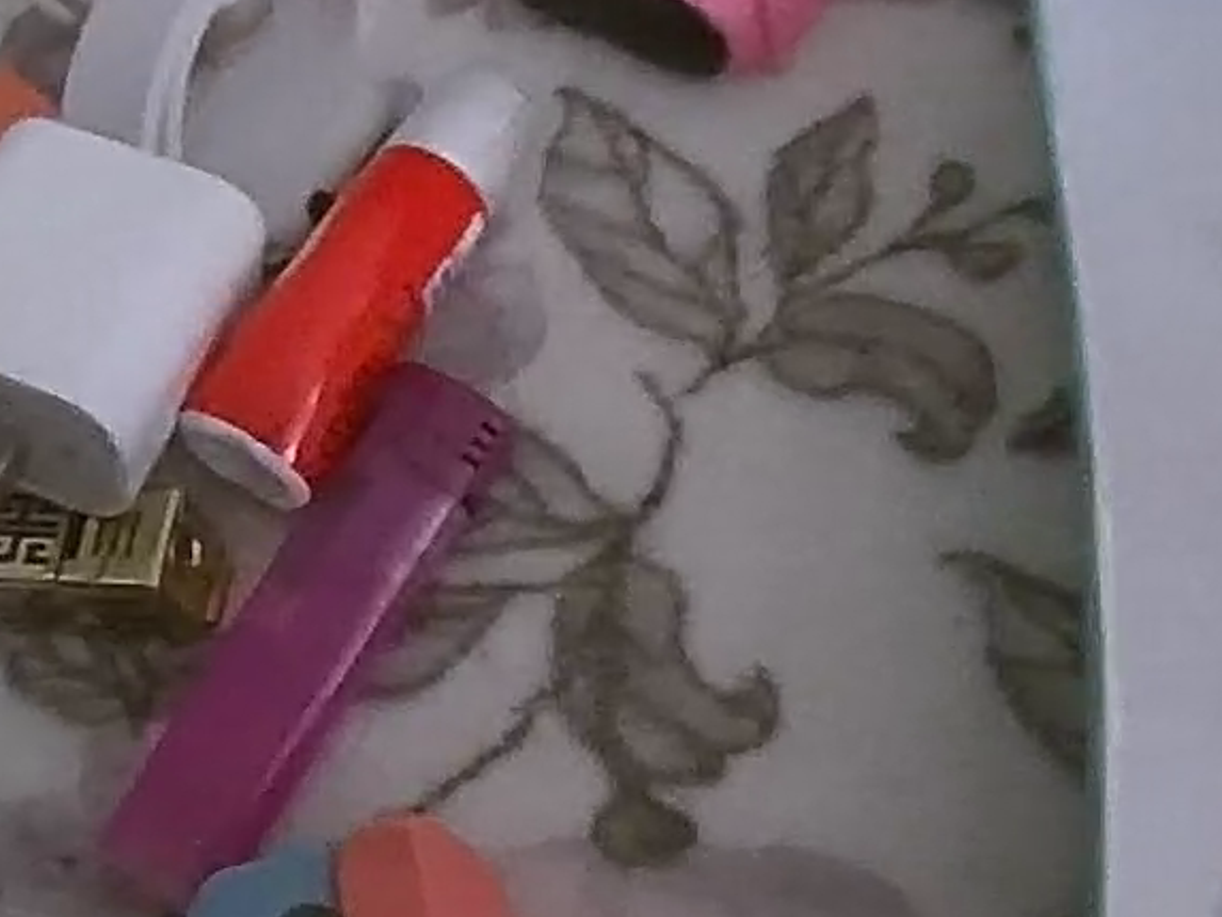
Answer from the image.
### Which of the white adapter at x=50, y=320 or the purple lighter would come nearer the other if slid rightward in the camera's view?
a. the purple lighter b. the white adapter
b

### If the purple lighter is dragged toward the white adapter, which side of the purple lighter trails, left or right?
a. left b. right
b

